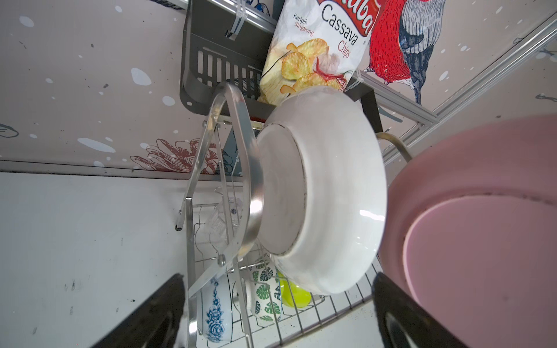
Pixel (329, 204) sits 14.3 cm from the camera.
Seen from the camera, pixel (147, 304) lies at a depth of 7.3 cm.
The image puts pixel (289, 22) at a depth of 27.2 cm.
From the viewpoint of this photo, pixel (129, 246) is 41.1 cm away.
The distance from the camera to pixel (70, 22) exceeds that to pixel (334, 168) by 13.8 cm.
